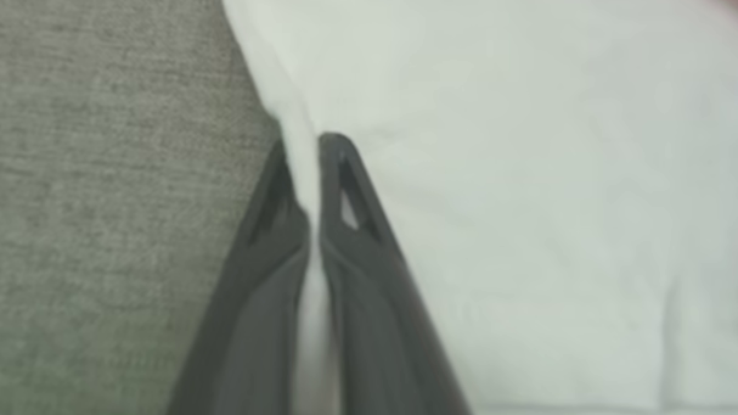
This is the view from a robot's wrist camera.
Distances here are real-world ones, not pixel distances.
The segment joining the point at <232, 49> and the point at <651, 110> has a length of 3.2 inches.
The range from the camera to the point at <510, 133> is 4.4 inches.
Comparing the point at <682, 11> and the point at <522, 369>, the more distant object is the point at <682, 11>.
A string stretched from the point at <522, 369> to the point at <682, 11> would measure 3.1 inches.
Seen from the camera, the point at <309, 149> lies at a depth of 3.8 inches.
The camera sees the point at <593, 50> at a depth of 4.6 inches.
